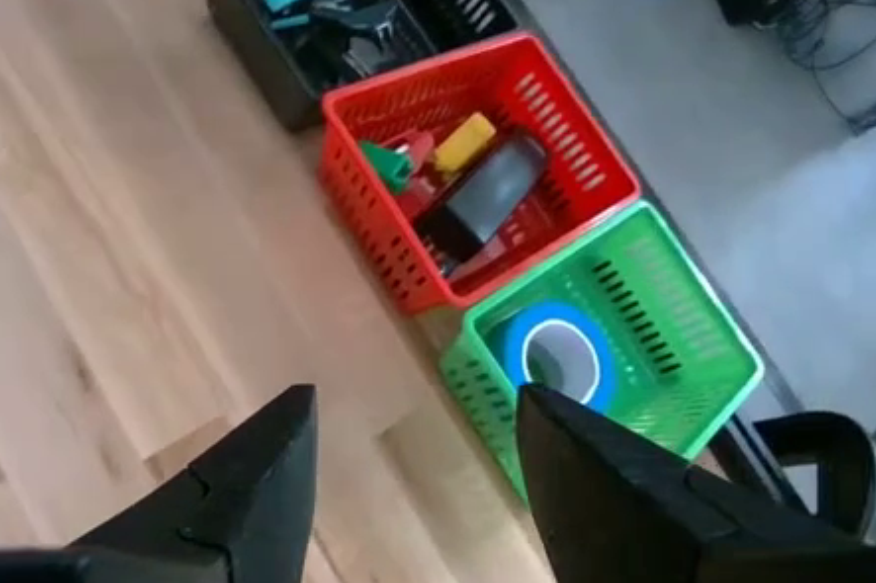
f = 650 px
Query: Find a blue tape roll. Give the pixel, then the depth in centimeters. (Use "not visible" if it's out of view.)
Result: (558, 356), 29.3 cm
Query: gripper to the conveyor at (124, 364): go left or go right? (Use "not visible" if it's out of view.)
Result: not visible
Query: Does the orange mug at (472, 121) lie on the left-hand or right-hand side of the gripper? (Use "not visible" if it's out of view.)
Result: not visible
